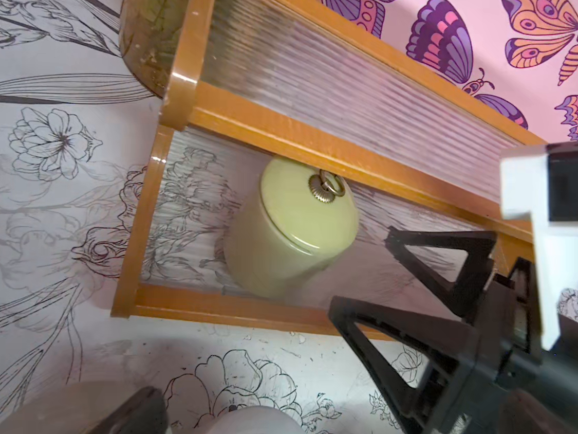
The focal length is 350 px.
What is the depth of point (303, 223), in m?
0.222
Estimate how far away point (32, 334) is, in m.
0.208
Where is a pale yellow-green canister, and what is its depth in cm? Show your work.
Location: (294, 225)
Edges: (244, 202), (334, 259)
Apparent size = √((334 − 244)² + (259 − 202)²) = 107 px
Actual size ≈ 7.1 cm
Depth = focal length × actual size ÷ apparent size = 350 × 7.1 ÷ 107 = 23.2 cm
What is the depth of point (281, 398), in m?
0.267
